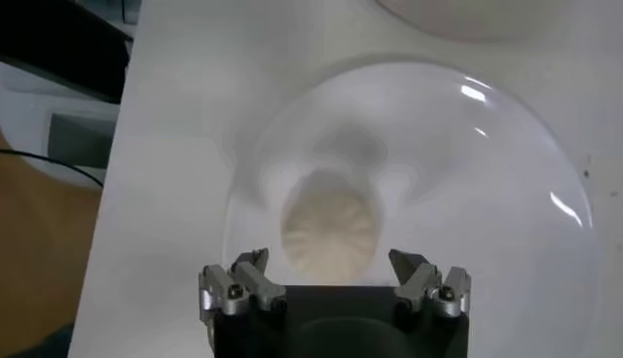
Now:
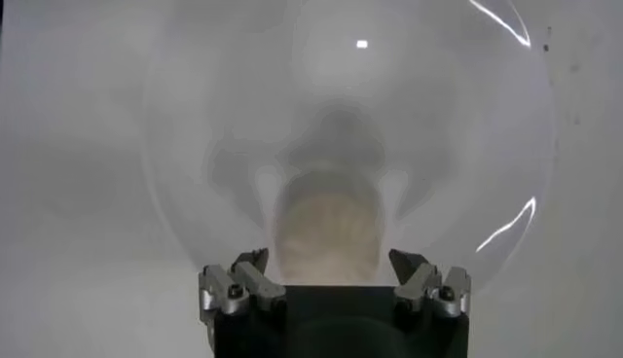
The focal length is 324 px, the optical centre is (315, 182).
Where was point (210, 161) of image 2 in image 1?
[277, 267]
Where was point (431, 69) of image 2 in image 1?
[480, 191]
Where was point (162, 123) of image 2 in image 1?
[239, 231]
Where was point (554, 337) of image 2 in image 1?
out of view
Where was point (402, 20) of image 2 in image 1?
[454, 147]
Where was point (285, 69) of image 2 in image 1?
[349, 186]
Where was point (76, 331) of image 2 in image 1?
out of view
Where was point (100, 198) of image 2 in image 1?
[177, 294]
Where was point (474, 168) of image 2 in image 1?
[520, 285]
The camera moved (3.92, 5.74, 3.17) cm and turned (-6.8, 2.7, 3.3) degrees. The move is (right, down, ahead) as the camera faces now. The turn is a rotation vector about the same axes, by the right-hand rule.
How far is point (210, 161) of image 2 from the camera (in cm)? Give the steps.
In image 1: (277, 267)
Lens distortion: small
With the camera's turn undone = (277, 267) rotated by (6.8, -2.7, -3.3) degrees = (266, 230)
Shift in y = 230 − 161 = 69 px
Pixels from centre = 230 − 182 = 48 px
Depth = (focal length × move down − pixels from centre × move ahead) / shift = (324 × 5.74 − 48 × 3.17) / 69 = (1859.76 − 152.16) / 69 = 1707.6 / 69 = 24.7 cm
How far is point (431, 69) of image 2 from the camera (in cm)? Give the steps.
In image 1: (480, 191)
Lens distortion: small
With the camera's turn undone = (480, 191) rotated by (6.8, -2.7, -3.3) degrees = (461, 144)
Shift in y = 144 − 69 = 75 px
Pixels from centre = 144 − 182 = -38 px
Depth = (focal length × move down − pixels from centre × move ahead) / shift = (324 × 5.74 − (-38) × 3.17) / 75 = (1859.76 − (-120.46)) / 75 = 1980.22 / 75 = 26.4 cm
